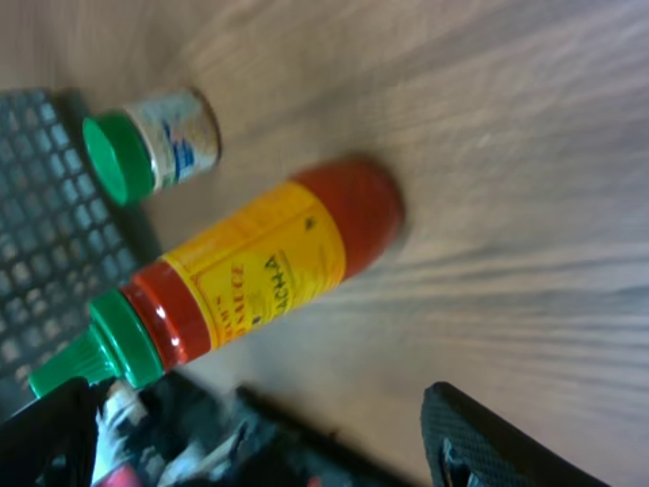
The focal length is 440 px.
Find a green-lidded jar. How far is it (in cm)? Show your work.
Pixel: (153, 141)
Edges: (140, 102), (168, 185)
Size in the image = √((168 − 140)² + (185 − 102)²) = 88 px
Real size ≈ 6.3 cm
Distance from the camera = focal length × real size ÷ size in the image = 440 × 6.3 ÷ 88 = 31.5 cm
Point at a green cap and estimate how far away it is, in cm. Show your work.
Pixel: (119, 156)
Edges: (104, 114), (136, 201)
Size in the image = √((136 − 104)² + (201 − 114)²) = 93 px
Real size ≈ 6.4 cm
Distance from the camera = focal length × real size ÷ size in the image = 440 × 6.4 ÷ 93 = 30.3 cm
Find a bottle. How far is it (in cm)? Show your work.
Pixel: (299, 241)
Edges: (187, 243), (242, 334)
Size in the image = √((242 − 187)² + (334 − 243)²) = 106 px
Real size ≈ 4.5 cm
Distance from the camera = focal length × real size ÷ size in the image = 440 × 4.5 ÷ 106 = 18.7 cm
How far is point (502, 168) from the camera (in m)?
0.178
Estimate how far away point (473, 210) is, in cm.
19.7
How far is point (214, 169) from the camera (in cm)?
37.6
